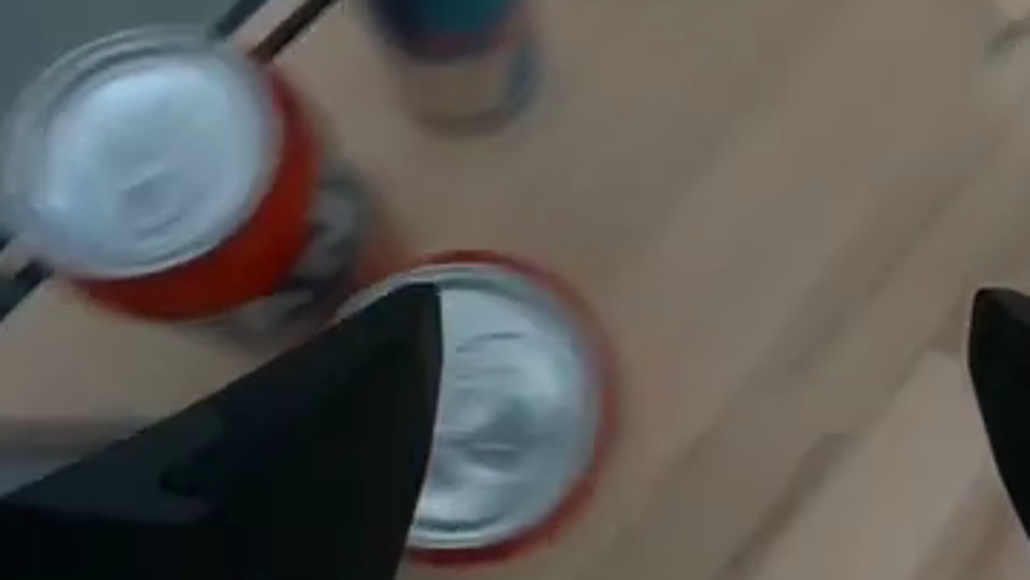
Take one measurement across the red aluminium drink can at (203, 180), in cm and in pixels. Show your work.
Actual size ~ 5.8 cm
Opposite edges: (74, 284), (303, 102)
Size in pixels = sqrt((303 - 74)**2 + (284 - 102)**2) = 293 px
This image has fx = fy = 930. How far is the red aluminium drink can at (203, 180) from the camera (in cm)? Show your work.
Distance = focal length * actual size / size in pixels = 930 * 5.8 / 293 = 18.4 cm
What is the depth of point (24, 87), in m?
1.24
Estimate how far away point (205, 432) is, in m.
0.07
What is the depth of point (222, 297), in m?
0.20
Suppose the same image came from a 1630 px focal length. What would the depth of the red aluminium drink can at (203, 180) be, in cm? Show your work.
Distance = focal length * actual size / size in pixels = 1630 * 5.8 / 293 = 32.3 cm
